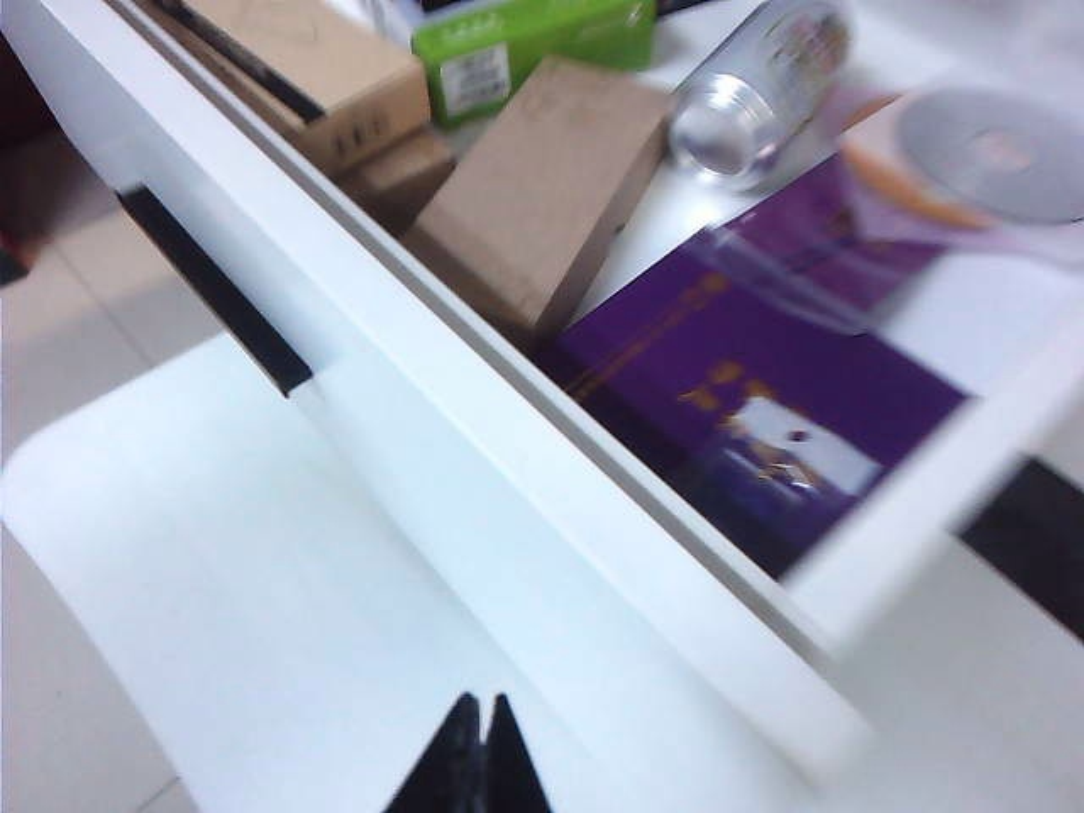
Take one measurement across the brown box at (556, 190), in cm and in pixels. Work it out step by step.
True size ≈ 8.7 cm
Edges: (485, 134), (613, 235)
Apparent size = √((613 - 485)² + (235 - 134)²) = 163 px
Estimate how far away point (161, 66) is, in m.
0.274
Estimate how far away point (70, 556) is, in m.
0.489
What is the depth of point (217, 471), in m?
0.523
